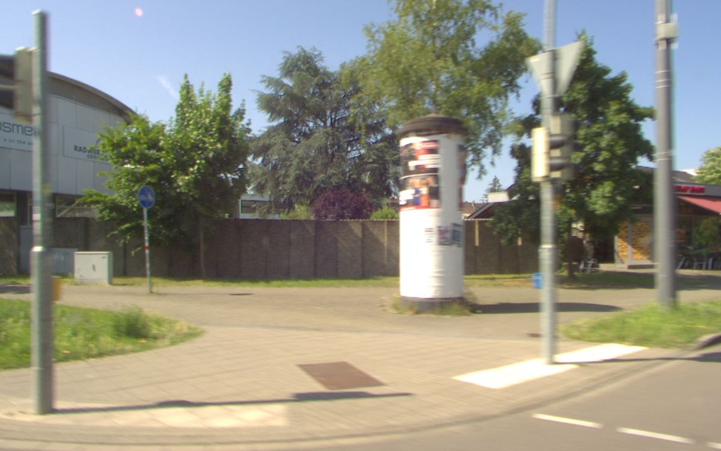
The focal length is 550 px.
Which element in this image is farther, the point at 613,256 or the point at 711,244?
the point at 613,256

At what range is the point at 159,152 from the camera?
2009 centimetres

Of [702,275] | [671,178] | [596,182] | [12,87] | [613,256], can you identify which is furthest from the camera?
[613,256]

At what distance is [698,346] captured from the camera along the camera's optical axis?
314 inches

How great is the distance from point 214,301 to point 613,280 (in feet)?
49.3

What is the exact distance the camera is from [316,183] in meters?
43.5

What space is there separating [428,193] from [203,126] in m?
10.9

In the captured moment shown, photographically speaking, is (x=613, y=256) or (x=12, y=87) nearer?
(x=12, y=87)

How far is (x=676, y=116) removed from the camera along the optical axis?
10557 millimetres

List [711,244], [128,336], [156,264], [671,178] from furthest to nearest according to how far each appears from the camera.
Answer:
[711,244], [156,264], [671,178], [128,336]

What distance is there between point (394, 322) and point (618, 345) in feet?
13.2

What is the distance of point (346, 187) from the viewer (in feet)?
156

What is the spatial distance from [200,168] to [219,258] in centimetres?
458

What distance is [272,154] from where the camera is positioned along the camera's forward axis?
44.5 m

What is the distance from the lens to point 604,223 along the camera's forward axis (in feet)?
59.8

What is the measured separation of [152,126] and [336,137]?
2642 cm

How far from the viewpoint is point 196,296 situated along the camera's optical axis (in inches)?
570

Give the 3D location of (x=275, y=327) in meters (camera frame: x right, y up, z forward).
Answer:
(-1.54, -1.77, 9.83)

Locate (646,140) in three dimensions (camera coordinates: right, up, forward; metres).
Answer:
(9.99, 2.86, 19.44)

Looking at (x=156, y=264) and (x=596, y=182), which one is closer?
(x=596, y=182)

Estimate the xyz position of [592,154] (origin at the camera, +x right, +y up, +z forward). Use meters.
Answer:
(7.74, 2.26, 18.52)

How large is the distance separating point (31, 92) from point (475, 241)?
68.1ft

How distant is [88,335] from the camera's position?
24.5ft
